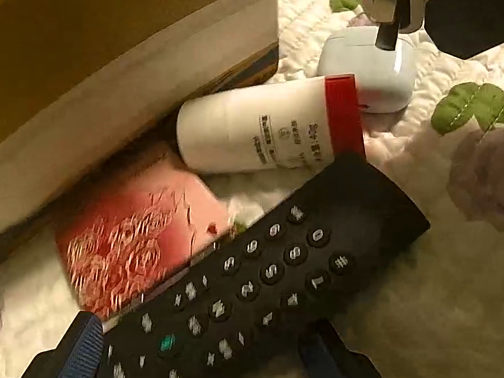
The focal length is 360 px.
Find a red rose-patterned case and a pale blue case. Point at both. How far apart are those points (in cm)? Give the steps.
Red rose-patterned case: pixel (130, 247), depth ≈ 13.5 cm
Pale blue case: pixel (370, 69), depth ≈ 12.1 cm
Difference across the image ≈ 11.7 cm
Depth difference = 13.5 − 12.1 = 1.4 cm
Total distance = √(difference across the image² + depth difference²) = √(11.7² + 1.4²) = 11.8 cm
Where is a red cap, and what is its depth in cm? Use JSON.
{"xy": [345, 115], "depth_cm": 10.9}
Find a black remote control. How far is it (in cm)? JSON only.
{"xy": [247, 287], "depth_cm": 10.8}
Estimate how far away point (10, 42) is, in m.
0.089
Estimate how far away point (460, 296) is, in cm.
8.8
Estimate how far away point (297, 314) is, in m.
0.101
